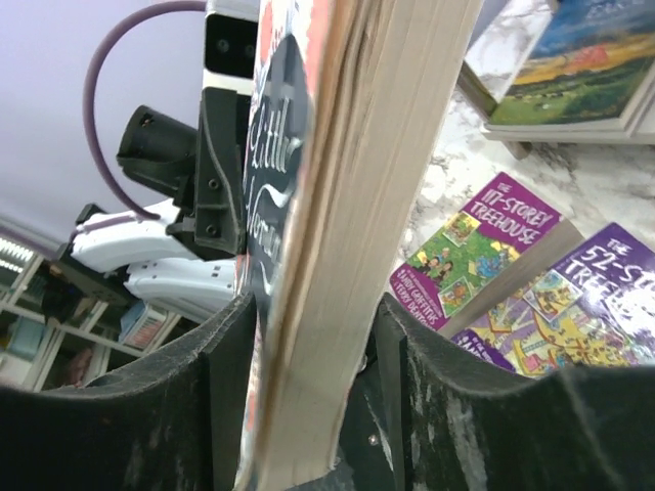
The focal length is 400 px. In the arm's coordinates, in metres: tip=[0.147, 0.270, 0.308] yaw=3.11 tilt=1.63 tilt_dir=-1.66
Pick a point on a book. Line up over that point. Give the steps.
Book: pixel (506, 235)
Where the gripper would land: (592, 463)
Error right in the image ≈ 0.012 m (as if seen from straight overhead; perspective puts the point's pixel left of the landing spot)
Error up in the image ≈ 0.221 m
Image right, in the arm's axes = (cos(yaw), sin(yaw)) = (cos(3.11), sin(3.11)) = (-1.000, 0.032)
Image up, in the arm's axes = (-sin(yaw), cos(yaw)) = (-0.032, -1.000)
Move = error right * image right + error up * image up = 0.012 * (-1.000, 0.032) + 0.221 * (-0.032, -1.000) = (-0.019, -0.221) m
Target = tip + move = (0.147, 0.270) + (-0.019, -0.221) = (0.128, 0.049) m
Length of the move = sqrt((-0.019)^2 + (-0.221)^2) = 0.222 m
Already lined up (within 0.02 m)? 0.222 >= 0.02, so no
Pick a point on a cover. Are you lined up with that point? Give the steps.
Cover: pixel (580, 76)
Where the gripper would land: (592, 463)
Error right in the image ≈ 0.149 m (as if seen from straight overhead; perspective puts the point's pixel left of the landing spot)
Error up in the image ≈ 0.293 m
Image right, in the arm's axes = (cos(yaw), sin(yaw)) = (cos(3.11), sin(3.11)) = (-1.000, 0.032)
Image up, in the arm's axes = (-sin(yaw), cos(yaw)) = (-0.032, -1.000)
Move = error right * image right + error up * image up = 0.149 * (-1.000, 0.032) + 0.293 * (-0.032, -1.000) = (-0.158, -0.288) m
Target = tip + move = (0.147, 0.270) + (-0.158, -0.288) = (-0.011, -0.018) m
Length of the move = sqrt((-0.158)^2 + (-0.288)^2) = 0.328 m
Lined up (within 0.02 m)? 0.328 >= 0.02, so no
